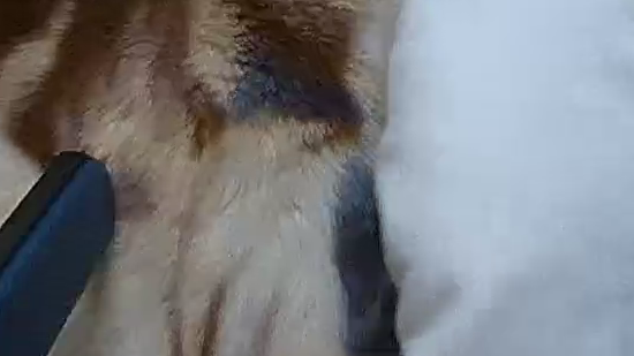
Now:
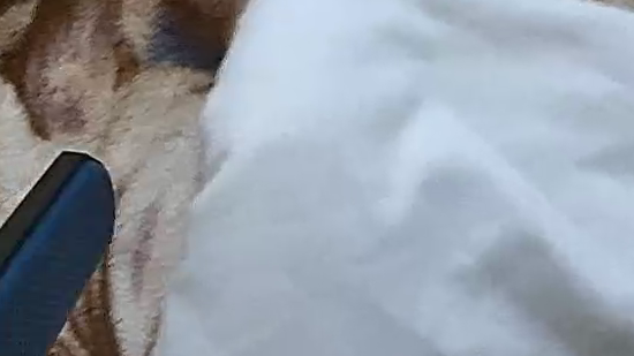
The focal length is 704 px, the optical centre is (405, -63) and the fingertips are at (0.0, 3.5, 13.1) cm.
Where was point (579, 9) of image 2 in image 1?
out of view
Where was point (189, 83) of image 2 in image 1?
[297, 138]
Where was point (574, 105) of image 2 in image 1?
out of view
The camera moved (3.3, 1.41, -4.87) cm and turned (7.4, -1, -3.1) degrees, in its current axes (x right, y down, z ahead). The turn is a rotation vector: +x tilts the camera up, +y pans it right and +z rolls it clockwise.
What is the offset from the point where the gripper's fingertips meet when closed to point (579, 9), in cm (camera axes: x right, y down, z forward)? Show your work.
Same point in image 1: out of view, so can't triangulate
Depth ≈ 15.7 cm
Right of the camera ≈ 4.0 cm
Down from the camera ≈ 1.7 cm
Offset = (right, down, depth) - fingertips = (4.0, 1.7, 15.7) - (0.0, 3.5, 13.1) = (4.0, -1.8, 2.6) cm
Between the fingers? no
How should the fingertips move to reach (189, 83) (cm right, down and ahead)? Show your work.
Same point in image 1: (297, 138)
Lens distortion: small
With the camera's turn undone = (297, 138) rotated by (-7.4, 1, 3.1) degrees = (291, 234)
Disparity in y = 234 - 83 = 151 px
Pixels from centre = 234 - (-63) = 297 px
Depth = (focal length × move down - pixels from centre × move ahead) / disparity = (704 × 1.41 - 297 × (-4.87)) / 151 = (992.64 - (-1446.39)) / 151 = 2439.03 / 151 = 16.2 cm
Right of the camera ≈ -5.2 cm
Down from the camera ≈ 3.5 cm
Offset = (right, down, depth) - fingertips = (-5.2, 3.5, 16.2) - (0.0, 3.5, 13.1) = (-5.2, 0.0, 3.1) cm
Between the fingers? no
